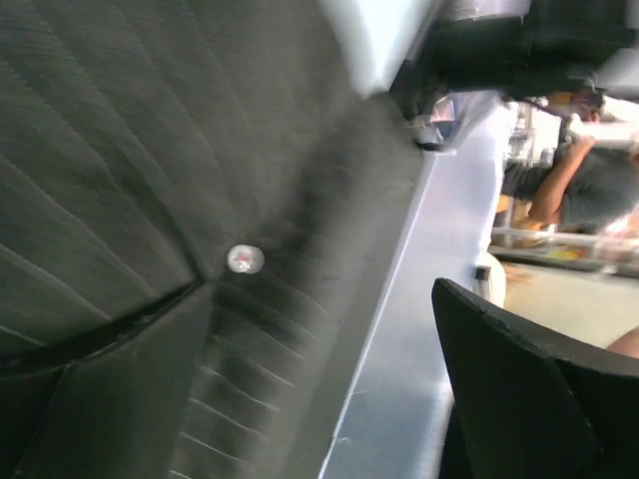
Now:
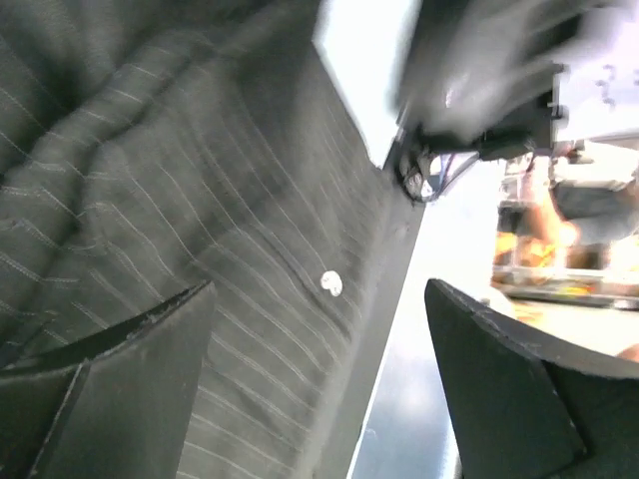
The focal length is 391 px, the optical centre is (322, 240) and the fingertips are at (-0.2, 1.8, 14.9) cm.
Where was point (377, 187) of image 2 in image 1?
[373, 127]
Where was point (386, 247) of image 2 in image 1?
[380, 209]
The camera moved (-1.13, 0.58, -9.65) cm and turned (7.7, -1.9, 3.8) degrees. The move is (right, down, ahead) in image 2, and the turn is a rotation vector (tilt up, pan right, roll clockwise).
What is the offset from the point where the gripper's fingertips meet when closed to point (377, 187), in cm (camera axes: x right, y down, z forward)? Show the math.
Match in image 1: (373, 127)
Lens distortion: small
Without the rotation = (373, 127) rotated by (-7.7, 1.9, -3.8) degrees = (379, 178)
Disparity in y = 178 − 187 = -9 px, too small to triangulate
Estimated depth ≈ 36.9 cm
Right of the camera = (x − centre x) × depth ÷ focal length = (377 − 322) × 36.9 ÷ 391 = 5.2 cm
Down from the camera = (y − centre y) × depth ÷ focal length = (187 − 240) × 36.9 ÷ 391 = -5.0 cm
From the fingertips = (right, down, depth) − fingertips = (5.2, -5.0, 36.9) − (-0.2, 1.8, 14.9) = (5.4, -6.8, 22.0) cm
Would the fingertips close on that exact spot? no
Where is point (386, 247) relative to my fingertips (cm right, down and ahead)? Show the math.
Match in image 1: (380, 209)
Lens distortion: small
Without the rotation = (380, 209) rotated by (-7.7, 1.9, -3.8) degrees = (393, 257)
Disparity in y = 257 − 247 = 10 px
Pixels from centre = 257 − 240 = 17 px
Depth = (focal length × move down − pixels from centre × move ahead) ÷ disparity = (391 × 0.58 − 17 × (-9.65)) ÷ 10 = (226.78 − (-164.05)) ÷ 10 = 390.83 ÷ 10 = 39.1 cm
Right of the camera = (x − centre x) × depth ÷ focal length = (386 − 322) × 39.1 ÷ 391 = 6.4 cm
Down from the camera = (y − centre y) × depth ÷ focal length = (247 − 240) × 39.1 ÷ 391 = 0.7 cm
From the fingertips = (right, down, depth) − fingertips = (6.4, 0.7, 39.1) − (-0.2, 1.8, 14.9) = (6.6, -1.1, 24.2) cm
Would the fingertips close on that exact spot? no
